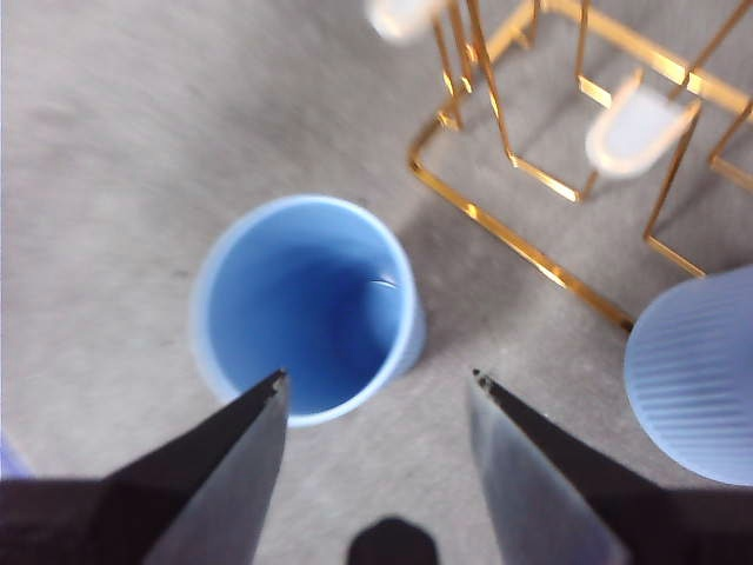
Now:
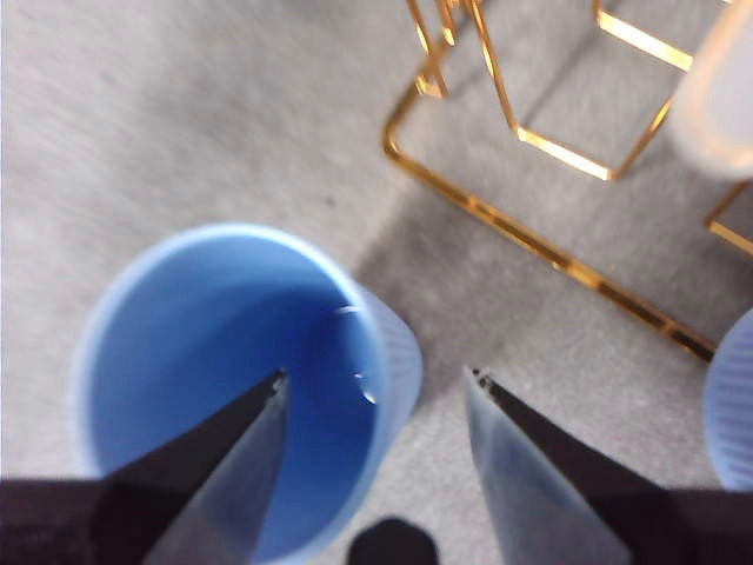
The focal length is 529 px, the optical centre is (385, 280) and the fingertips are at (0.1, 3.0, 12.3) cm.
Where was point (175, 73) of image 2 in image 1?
[250, 92]
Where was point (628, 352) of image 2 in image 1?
[582, 330]
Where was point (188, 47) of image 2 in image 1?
[262, 73]
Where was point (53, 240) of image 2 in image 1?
[135, 214]
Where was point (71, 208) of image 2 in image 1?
[152, 190]
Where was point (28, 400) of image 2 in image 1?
[101, 342]
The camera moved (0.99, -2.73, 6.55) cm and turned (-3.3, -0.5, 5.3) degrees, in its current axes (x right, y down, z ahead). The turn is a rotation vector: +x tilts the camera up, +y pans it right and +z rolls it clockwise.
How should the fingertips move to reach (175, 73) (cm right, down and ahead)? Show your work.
Same point in image 1: (250, 92)
Lens distortion: small
With the camera's turn undone = (250, 92) rotated by (3.3, 0.5, -5.3) degrees = (233, 71)
Parallax in x = 233 - 175 = 58 px
Pixels from centre = 233 - 385 = -152 px
Depth = (focal length * move right - pixels from centre * move ahead) / parallax = (529 * 0.99 - (-152) * 6.55) / 58 = (523.71 - (-995.6)) / 58 = 1519.31 / 58 = 26.2 cm
Right of the camera = (x - centre x) * depth / focal length = (175 - 385) * 26.2 / 529 = -10.4 cm
Down from the camera = (y - centre y) * depth / focal length = (73 - 280) * 26.2 / 529 = -10.3 cm
From the fingertips = (right, down, depth) - fingertips = (-10.4, -10.3, 26.2) - (0.1, 3.0, 12.3) = (-10.5, -13.3, 13.9) cm
If I closed now, would that point be between the fingertips? no
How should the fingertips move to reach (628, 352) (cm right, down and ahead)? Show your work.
Same point in image 1: (582, 330)
Lens distortion: small
With the camera's turn undone = (582, 330) rotated by (3.3, 0.5, -5.3) degrees = (589, 281)
Parallax in y = 281 - 352 = -71 px
Pixels from centre = 281 - 280 = 1 px
Depth = (focal length * move down - pixels from centre * move ahead) / parallax = (529 * (-2.73) - 1 * 6.55) / (-71) = (-1444.17 - 6.55) / (-71) = -1450.72 / (-71) = 20.4 cm
Right of the camera = (x - centre x) * depth / focal length = (628 - 385) * 20.4 / 529 = 9.4 cm
Down from the camera = (y - centre y) * depth / focal length = (352 - 280) * 20.4 / 529 = 2.8 cm
From the fingertips = (right, down, depth) - fingertips = (9.4, 2.8, 20.4) - (0.1, 3.0, 12.3) = (9.3, -0.2, 8.1) cm
If I closed now, would that point be between the fingertips? no
